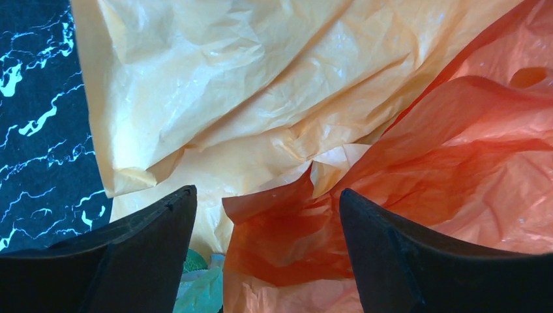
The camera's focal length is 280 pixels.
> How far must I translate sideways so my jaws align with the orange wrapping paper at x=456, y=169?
right by 11.7 cm
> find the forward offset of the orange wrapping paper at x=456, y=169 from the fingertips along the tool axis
roughly 2.4 cm
